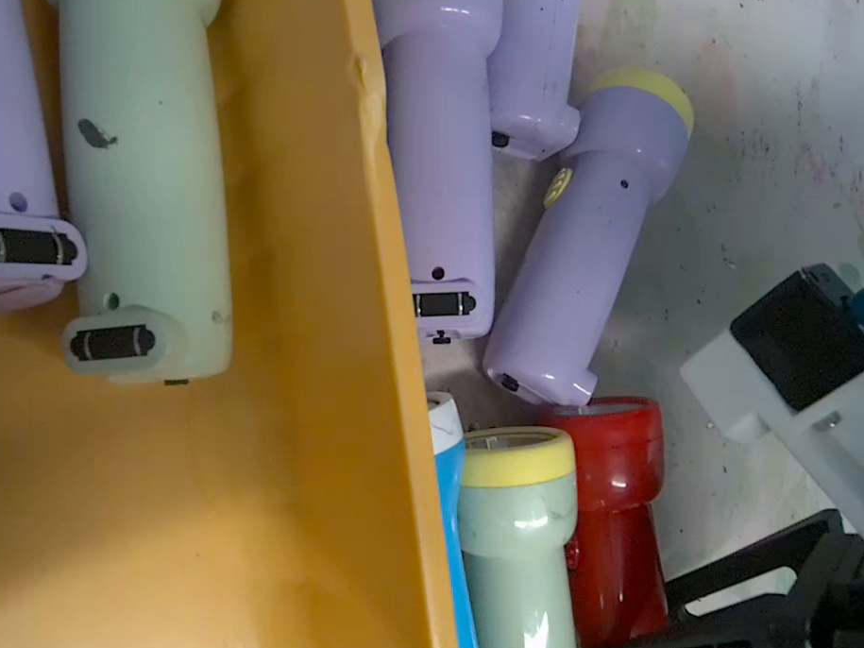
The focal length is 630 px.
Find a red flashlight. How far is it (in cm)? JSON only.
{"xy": [618, 437], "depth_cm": 21.9}
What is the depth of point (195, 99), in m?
0.151
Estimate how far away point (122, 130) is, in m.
0.145
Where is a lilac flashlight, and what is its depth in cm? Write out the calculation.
Position in the image: (625, 154)
Endpoints: (527, 401), (653, 72)
Size in the image = sqrt((653 - 527)^2 + (401 - 72)^2) = 352 px
Actual size ≈ 12.3 cm
Depth = focal length * actual size / size in the image = 630 * 12.3 / 352 = 22.0 cm
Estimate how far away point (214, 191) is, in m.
0.154
